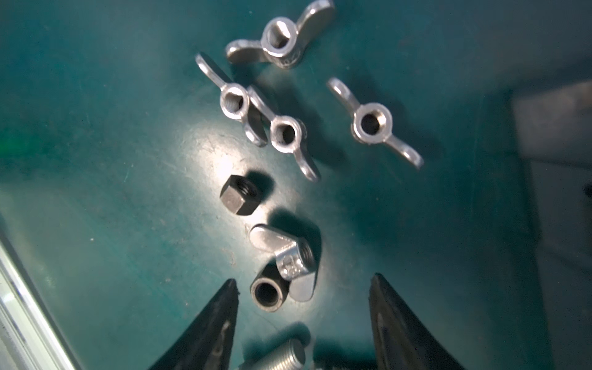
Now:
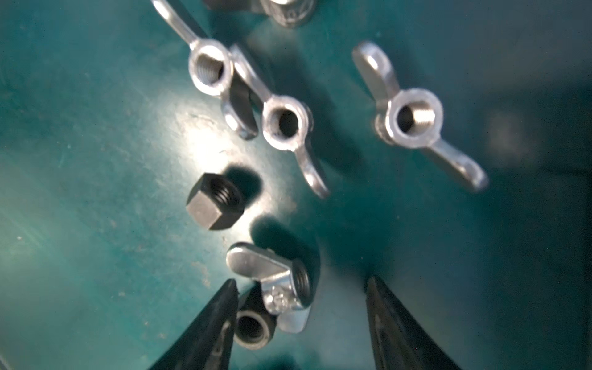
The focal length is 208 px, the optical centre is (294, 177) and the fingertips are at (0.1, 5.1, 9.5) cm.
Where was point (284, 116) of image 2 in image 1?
[286, 129]
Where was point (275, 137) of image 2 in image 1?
[279, 144]
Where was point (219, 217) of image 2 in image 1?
[243, 204]
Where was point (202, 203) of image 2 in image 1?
[231, 194]
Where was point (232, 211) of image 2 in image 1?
[252, 200]
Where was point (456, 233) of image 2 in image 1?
[423, 207]
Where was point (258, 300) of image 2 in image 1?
[273, 269]
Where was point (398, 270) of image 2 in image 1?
[381, 242]
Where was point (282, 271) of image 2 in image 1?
[291, 244]
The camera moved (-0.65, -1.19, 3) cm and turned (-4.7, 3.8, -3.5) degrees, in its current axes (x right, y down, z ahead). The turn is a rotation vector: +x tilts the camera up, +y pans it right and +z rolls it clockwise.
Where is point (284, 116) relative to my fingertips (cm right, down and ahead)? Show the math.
Same point in image 1: (286, 129)
Lens distortion: small
Without the rotation = (286, 129) rotated by (4.7, -3.8, 3.5) degrees = (275, 110)
Parallax in x = 275 - 284 = -9 px, too small to triangulate
Depth by eye: about 8.0 cm
Right of the camera: about -0.4 cm
Down from the camera: about -2.2 cm
Offset = (right, down, depth) - fingertips = (-0.4, -2.2, 8.0) - (0.1, 5.1, 9.5) = (-0.5, -7.3, -1.5) cm
If I closed now, would that point be between the fingertips? no
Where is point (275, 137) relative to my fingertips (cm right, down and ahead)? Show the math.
Same point in image 1: (279, 144)
Lens distortion: small
Without the rotation = (279, 144) rotated by (4.7, -3.8, 3.5) degrees = (267, 125)
Parallax in y = 125 - 137 = -12 px
Pixels from centre = 125 - 177 = -52 px
Depth = (focal length * move down - pixels from centre * move ahead) / parallax = (208 * (-1.19) - (-52) * 3) / (-12) = (-247.52 - (-156)) / (-12) = -91.52 / (-12) = 7.6 cm
Right of the camera = (x - centre x) * depth / focal length = (275 - 294) * 7.6 / 208 = -0.7 cm
Down from the camera = (y - centre y) * depth / focal length = (137 - 177) * 7.6 / 208 = -1.5 cm
Offset = (right, down, depth) - fingertips = (-0.7, -1.5, 7.6) - (0.1, 5.1, 9.5) = (-0.8, -6.6, -1.9) cm
If I closed now, would that point be between the fingertips? no
